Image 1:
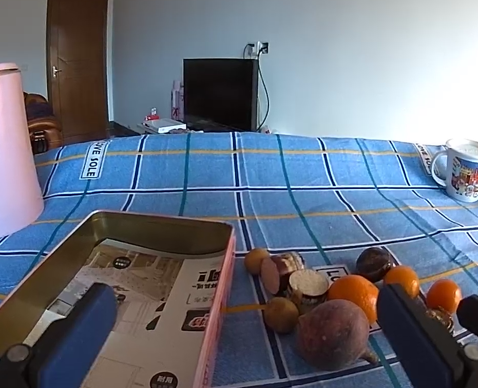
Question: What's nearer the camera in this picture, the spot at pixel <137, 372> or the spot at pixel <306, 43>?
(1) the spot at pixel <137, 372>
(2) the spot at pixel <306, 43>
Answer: 1

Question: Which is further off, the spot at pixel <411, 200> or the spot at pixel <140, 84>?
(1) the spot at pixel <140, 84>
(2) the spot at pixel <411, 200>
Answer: 1

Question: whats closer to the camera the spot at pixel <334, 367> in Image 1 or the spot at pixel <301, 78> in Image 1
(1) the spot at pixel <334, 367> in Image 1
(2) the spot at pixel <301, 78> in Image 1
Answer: 1

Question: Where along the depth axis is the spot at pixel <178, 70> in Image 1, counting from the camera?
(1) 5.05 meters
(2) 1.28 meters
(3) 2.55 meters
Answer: 3

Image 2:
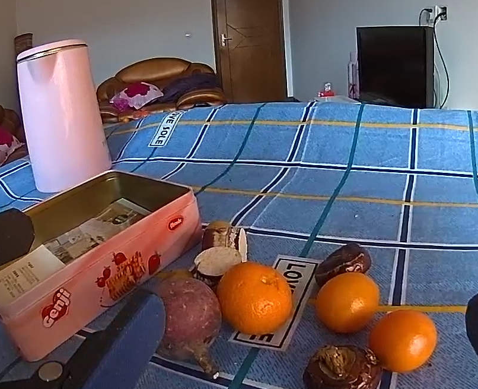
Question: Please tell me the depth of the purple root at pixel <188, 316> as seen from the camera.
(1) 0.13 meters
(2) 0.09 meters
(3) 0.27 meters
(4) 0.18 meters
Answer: 4

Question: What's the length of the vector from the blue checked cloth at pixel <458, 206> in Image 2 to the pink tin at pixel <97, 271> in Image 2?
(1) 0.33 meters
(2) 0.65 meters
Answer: 1

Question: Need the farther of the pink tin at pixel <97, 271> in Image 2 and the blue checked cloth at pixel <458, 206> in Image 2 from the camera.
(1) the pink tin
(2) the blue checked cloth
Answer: 2

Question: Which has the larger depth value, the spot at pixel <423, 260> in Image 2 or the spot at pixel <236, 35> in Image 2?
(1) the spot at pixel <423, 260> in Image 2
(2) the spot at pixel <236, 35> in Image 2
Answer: 2

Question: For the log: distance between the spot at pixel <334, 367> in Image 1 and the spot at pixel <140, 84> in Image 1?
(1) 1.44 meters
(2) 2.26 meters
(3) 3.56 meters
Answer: 3

